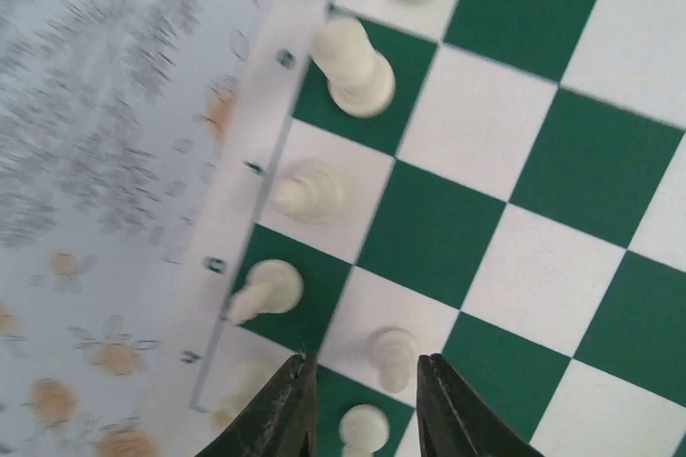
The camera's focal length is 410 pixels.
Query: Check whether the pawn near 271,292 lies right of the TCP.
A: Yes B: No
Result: B
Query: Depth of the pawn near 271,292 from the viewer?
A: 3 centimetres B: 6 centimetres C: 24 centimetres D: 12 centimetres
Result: D
